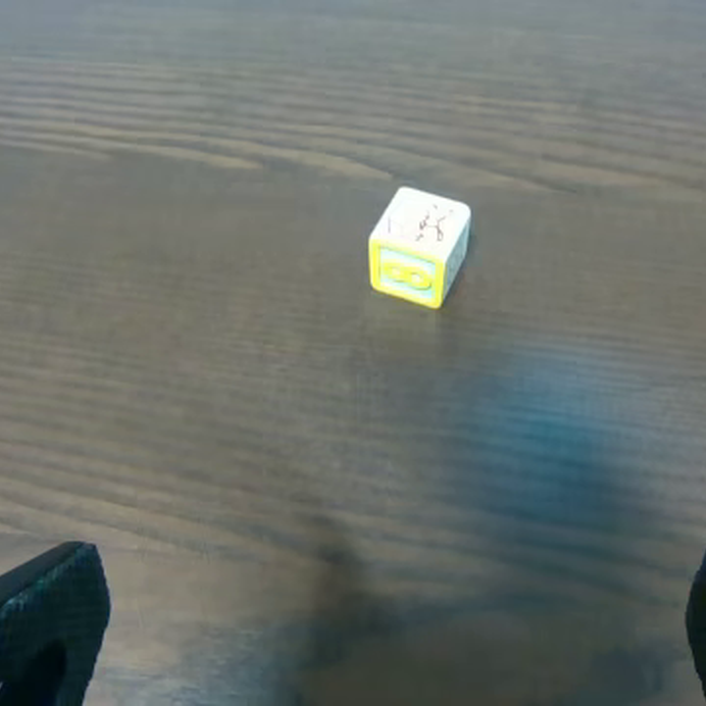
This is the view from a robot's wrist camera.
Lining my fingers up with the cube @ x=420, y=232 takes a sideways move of 1.1 centimeters right.
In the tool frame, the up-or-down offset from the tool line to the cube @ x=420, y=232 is 0.9 centimeters up.
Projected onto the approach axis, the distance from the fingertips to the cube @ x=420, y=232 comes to 16.1 centimeters.
